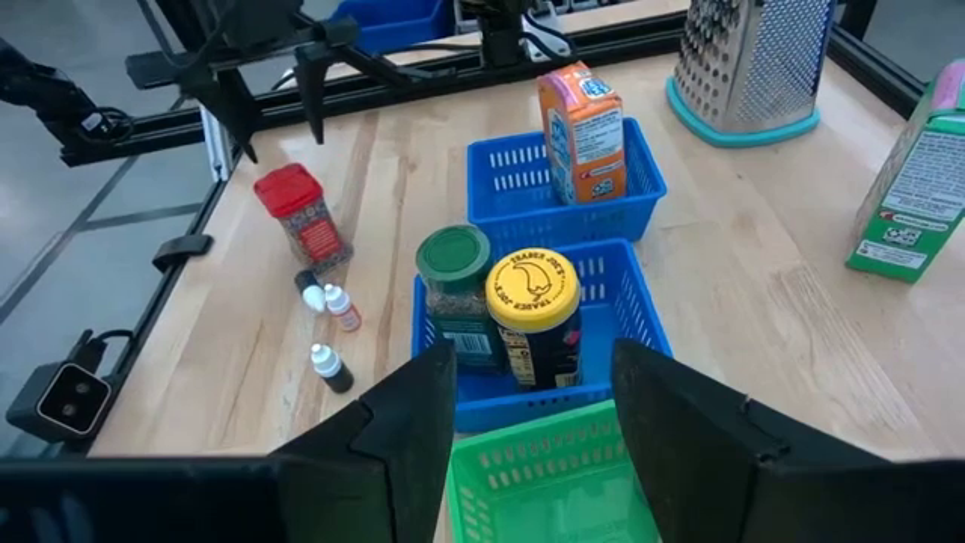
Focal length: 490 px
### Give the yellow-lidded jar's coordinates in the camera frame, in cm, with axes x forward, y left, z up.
(25.7, -2.5, -0.1)

